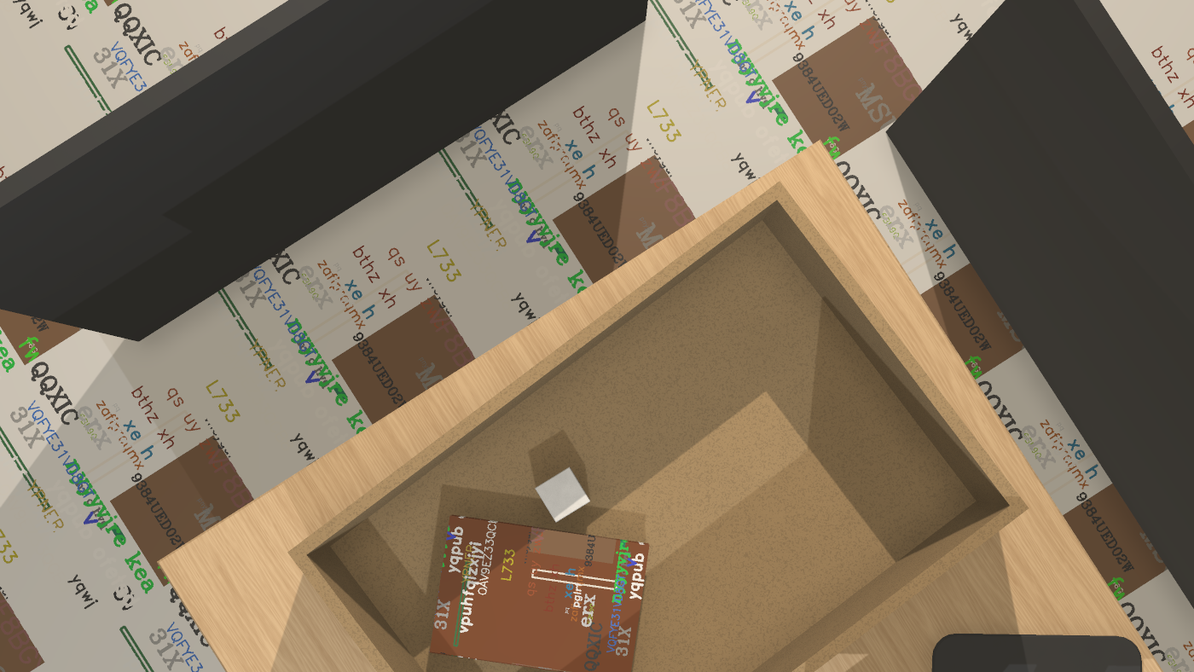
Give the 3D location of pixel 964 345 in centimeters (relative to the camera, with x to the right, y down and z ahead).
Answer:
(52.2, 1.4, 356.7)

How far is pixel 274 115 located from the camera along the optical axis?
264.4cm

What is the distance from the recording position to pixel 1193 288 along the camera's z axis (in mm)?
2515

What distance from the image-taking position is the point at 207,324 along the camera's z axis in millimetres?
3569

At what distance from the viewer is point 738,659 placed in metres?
2.646

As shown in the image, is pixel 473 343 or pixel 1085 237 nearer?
pixel 1085 237

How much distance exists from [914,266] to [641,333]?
1.001m

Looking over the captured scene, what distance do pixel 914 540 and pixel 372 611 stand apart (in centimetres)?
57.5

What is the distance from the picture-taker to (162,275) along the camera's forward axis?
3166mm

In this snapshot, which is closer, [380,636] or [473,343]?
[380,636]

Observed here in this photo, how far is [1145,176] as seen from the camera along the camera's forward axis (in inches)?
95.80

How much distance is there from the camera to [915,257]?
357.3 centimetres

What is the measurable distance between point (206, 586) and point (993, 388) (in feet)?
4.424

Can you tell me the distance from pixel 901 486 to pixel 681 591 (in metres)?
0.259

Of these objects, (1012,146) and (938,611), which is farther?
(1012,146)

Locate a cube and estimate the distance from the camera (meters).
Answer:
(562, 494), 2.612 meters

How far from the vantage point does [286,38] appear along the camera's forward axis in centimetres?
234.4

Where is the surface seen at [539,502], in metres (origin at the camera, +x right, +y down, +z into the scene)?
(-0.061, 0.176, 2.654)
